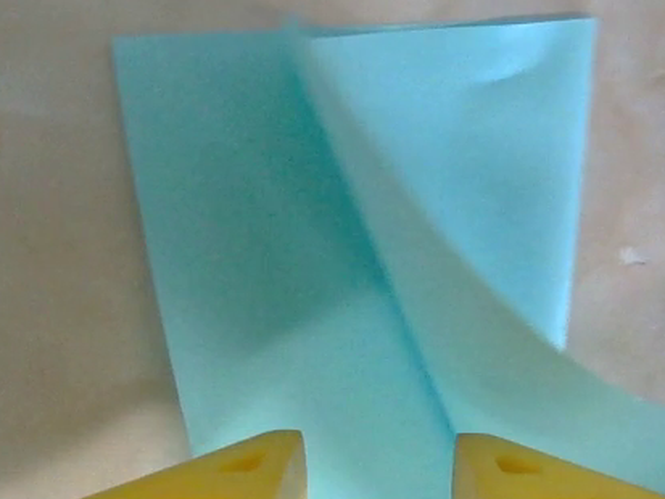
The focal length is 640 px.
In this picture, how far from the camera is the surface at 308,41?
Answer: Approximately 9.9 cm.
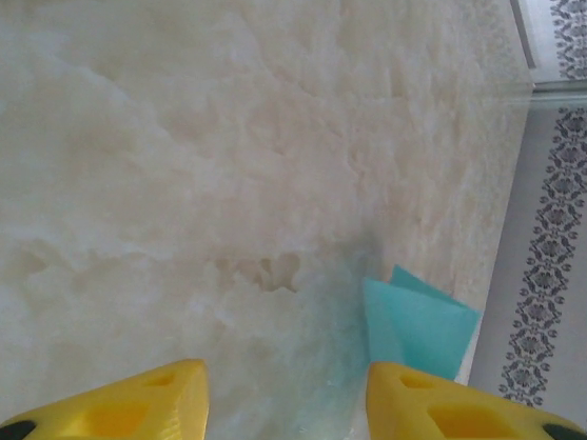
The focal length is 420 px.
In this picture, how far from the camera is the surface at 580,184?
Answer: Approximately 75.8 cm.
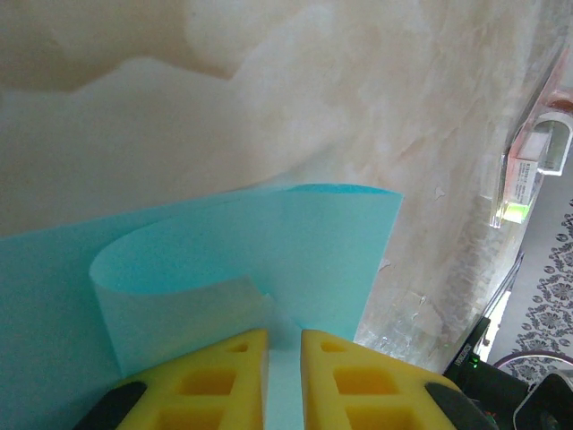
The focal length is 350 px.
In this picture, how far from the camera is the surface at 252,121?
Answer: Approximately 7.0 cm.
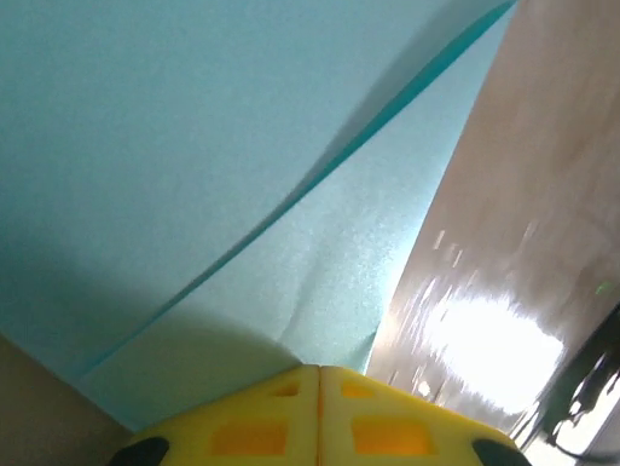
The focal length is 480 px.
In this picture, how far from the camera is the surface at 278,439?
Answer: Approximately 7.3 cm.
